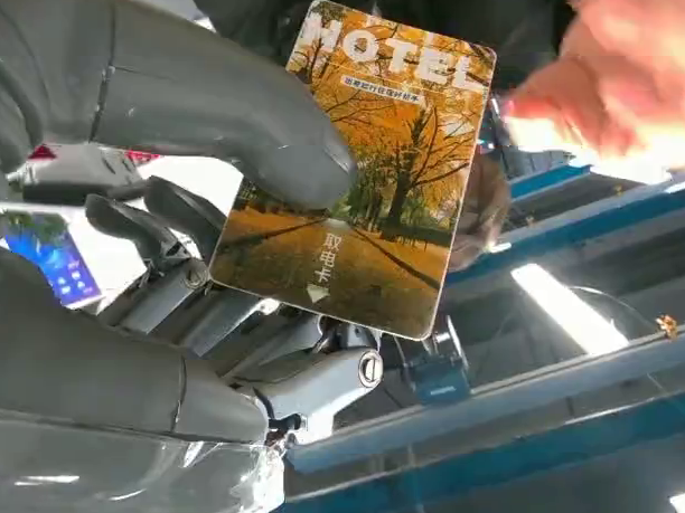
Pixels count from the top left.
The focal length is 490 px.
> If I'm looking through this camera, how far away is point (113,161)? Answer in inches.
Close to 51.2 inches.
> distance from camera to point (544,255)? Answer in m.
Somewhere near 3.831 meters.
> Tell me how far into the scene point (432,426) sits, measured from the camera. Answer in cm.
Looks like 241.4 centimeters.
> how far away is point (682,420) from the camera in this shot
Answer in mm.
About 2143 millimeters from the camera.
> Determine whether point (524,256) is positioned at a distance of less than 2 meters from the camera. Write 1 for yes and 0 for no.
0
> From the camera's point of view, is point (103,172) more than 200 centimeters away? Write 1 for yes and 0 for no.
0
